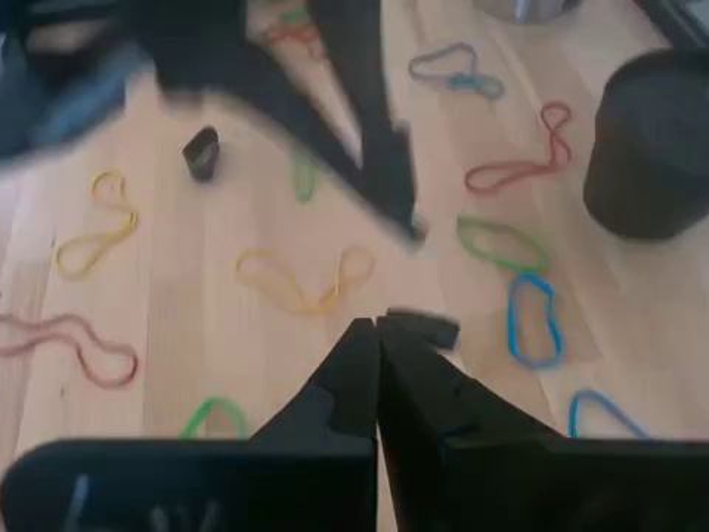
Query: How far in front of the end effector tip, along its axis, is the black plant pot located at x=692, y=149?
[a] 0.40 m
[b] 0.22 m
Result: [b]
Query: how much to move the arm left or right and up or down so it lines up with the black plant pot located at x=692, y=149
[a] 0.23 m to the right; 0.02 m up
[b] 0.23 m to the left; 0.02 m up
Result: [a]
